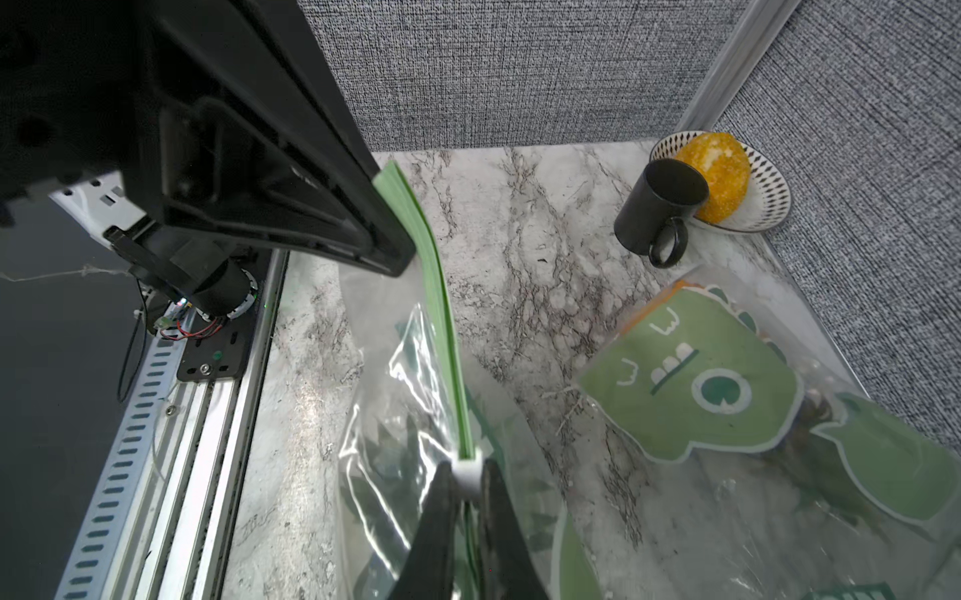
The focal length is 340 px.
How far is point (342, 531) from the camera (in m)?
0.32
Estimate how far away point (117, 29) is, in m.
0.07
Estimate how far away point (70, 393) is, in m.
0.37
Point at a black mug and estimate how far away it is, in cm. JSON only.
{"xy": [668, 192], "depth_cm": 45.7}
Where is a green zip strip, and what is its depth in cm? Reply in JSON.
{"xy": [392, 184], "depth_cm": 9.9}
